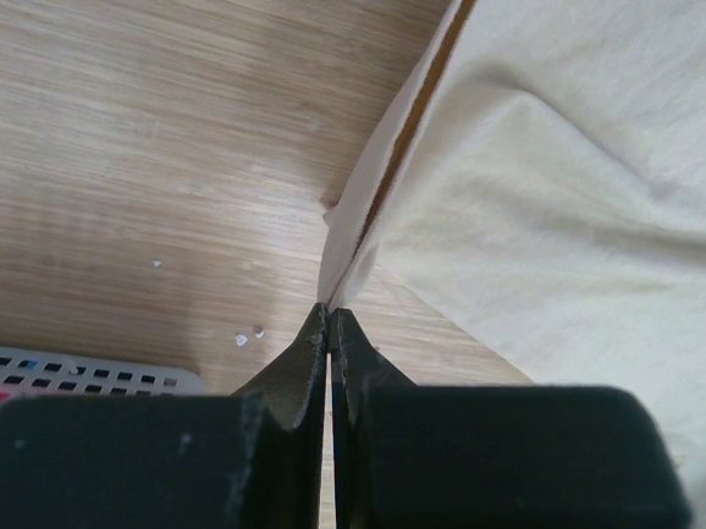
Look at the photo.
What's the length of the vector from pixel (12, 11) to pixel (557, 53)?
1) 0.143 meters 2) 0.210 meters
2

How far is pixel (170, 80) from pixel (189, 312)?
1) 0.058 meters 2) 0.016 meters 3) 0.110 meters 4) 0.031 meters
3

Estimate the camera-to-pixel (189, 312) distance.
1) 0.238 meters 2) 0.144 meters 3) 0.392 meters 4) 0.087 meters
1

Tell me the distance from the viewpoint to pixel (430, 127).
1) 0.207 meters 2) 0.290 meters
1

